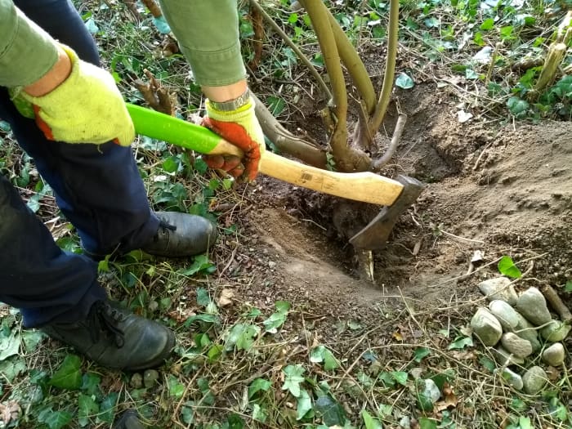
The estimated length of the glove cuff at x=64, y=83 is 9.0 cm.
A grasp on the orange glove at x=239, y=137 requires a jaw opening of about 10.5 cm.
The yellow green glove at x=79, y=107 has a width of 11.3 cm.
